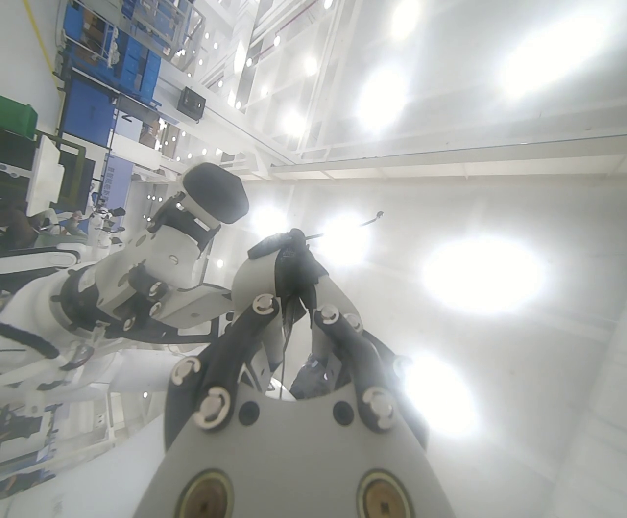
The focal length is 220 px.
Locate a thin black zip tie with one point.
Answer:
(369,222)

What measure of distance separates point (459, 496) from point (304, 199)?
11.708 feet

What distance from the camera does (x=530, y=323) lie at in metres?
1.59

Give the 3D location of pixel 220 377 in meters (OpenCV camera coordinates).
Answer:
(-0.026, 0.039, 0.071)

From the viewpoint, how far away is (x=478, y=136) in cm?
196.0

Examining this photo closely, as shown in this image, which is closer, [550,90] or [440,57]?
[550,90]

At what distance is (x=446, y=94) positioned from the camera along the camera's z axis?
2320 mm

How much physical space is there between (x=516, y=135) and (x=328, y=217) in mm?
1992

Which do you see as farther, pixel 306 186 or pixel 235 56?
pixel 235 56

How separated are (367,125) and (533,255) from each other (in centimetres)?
231.3

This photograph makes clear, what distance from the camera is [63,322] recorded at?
6.92 inches

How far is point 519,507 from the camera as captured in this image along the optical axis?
1.43 meters

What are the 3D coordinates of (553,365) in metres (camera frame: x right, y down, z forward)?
(1.702, 0.731, 1.479)

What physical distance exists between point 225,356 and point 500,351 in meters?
2.33

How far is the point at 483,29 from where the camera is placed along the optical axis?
7.052 feet

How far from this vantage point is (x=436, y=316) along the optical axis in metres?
2.03

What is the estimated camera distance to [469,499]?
1.60m

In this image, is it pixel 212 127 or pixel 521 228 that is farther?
pixel 212 127
